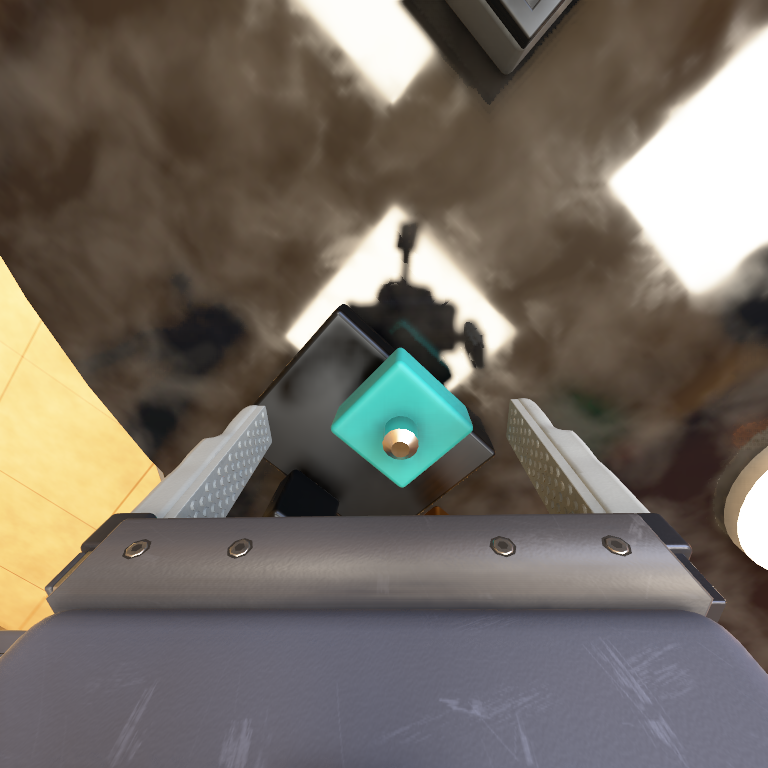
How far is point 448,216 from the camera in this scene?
173 millimetres

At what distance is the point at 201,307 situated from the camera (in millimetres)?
197

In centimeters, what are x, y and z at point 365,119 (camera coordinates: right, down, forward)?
(-0.8, -12.1, 16.0)

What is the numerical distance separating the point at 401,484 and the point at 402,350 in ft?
0.22

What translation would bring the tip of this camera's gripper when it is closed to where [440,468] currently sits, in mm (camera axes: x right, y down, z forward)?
(31, 32, 39)

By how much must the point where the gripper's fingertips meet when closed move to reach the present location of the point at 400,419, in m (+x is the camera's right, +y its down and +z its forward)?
(0.006, -0.001, -0.004)

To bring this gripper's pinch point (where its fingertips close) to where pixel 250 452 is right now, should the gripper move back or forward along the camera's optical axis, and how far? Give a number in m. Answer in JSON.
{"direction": "back", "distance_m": 0.019}

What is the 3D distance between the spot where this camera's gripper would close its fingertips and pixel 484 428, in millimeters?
81

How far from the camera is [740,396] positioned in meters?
0.20

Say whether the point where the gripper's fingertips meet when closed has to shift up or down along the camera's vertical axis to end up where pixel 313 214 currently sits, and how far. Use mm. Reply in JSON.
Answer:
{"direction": "up", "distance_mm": 103}

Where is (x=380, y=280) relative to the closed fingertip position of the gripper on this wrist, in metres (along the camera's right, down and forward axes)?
(-0.003, -0.073, 0.023)

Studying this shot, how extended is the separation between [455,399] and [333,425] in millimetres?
62

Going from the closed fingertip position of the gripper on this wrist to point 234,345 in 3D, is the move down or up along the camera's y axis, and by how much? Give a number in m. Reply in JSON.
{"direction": "up", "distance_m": 0.040}

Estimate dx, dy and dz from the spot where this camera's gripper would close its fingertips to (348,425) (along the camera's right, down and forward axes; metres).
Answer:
(-0.018, 0.002, 0.002)

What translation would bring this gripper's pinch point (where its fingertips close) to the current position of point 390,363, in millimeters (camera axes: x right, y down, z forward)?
(2, -27, -2)

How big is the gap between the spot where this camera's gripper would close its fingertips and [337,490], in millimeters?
74

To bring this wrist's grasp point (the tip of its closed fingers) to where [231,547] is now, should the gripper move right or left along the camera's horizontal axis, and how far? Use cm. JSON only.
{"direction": "left", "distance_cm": 3.1}

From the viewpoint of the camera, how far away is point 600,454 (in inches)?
8.55

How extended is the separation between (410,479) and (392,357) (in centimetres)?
6.2

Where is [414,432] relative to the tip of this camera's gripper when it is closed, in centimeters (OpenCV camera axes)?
(1.2, 0.4, -1.0)
